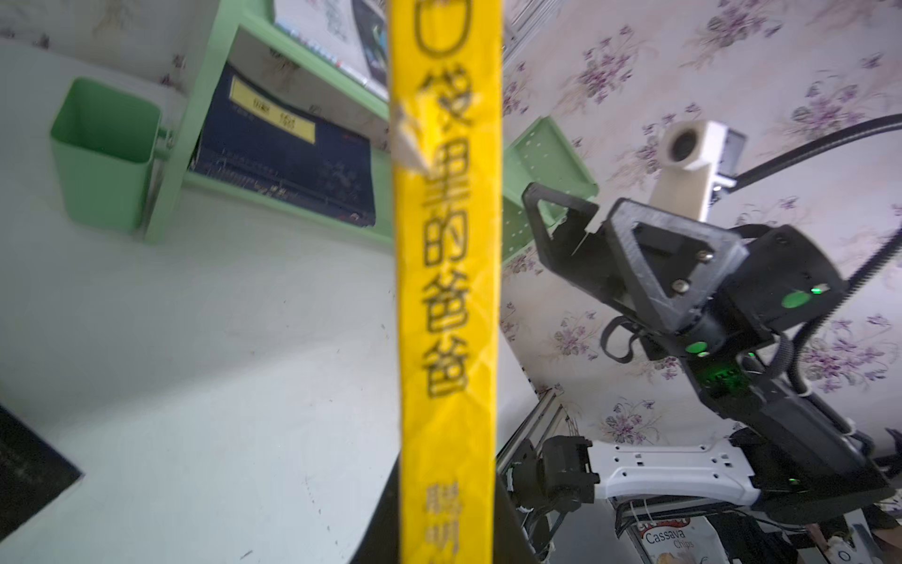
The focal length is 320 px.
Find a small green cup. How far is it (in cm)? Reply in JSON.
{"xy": [104, 132], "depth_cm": 32.8}
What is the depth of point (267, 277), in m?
0.430
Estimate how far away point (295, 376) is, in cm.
39.1
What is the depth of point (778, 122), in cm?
56.5
